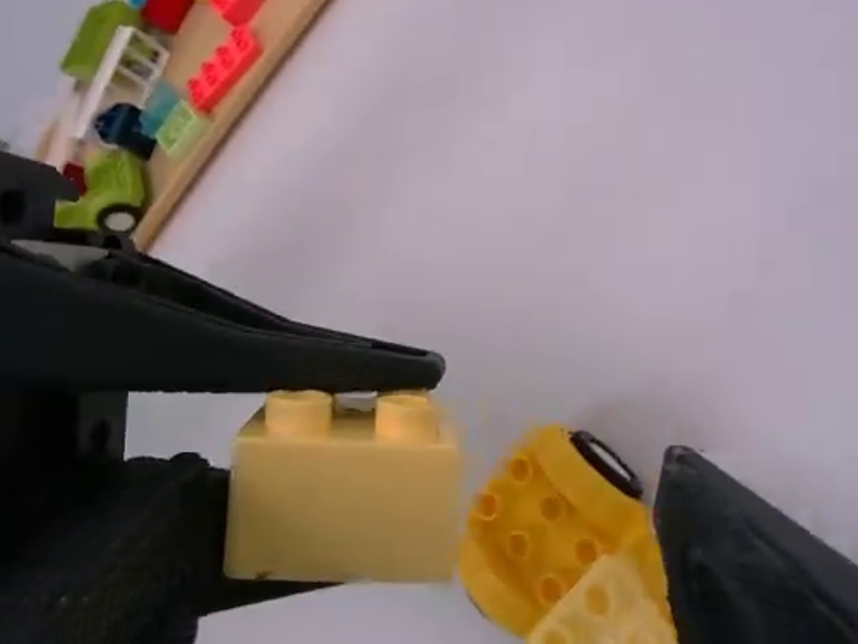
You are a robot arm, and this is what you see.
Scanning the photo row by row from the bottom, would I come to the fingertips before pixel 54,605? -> No.
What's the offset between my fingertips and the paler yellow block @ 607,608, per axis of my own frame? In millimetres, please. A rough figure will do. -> Right by 45mm, then down by 87mm, then forward by 43mm.
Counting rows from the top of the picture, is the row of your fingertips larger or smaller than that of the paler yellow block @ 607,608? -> Smaller.
